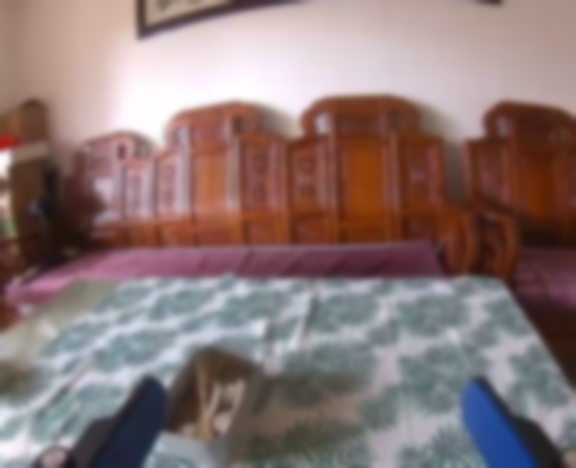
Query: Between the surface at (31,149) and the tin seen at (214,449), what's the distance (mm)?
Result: 2176
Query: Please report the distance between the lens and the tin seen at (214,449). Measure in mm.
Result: 387
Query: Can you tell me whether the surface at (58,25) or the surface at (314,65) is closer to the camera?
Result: surface at (314,65)
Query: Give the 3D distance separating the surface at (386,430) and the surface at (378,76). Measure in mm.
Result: 1450
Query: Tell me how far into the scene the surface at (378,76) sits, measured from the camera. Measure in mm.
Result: 1472
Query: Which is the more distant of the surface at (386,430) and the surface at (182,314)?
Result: surface at (182,314)
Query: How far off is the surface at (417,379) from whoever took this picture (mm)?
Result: 527
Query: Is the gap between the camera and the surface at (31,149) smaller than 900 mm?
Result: No.
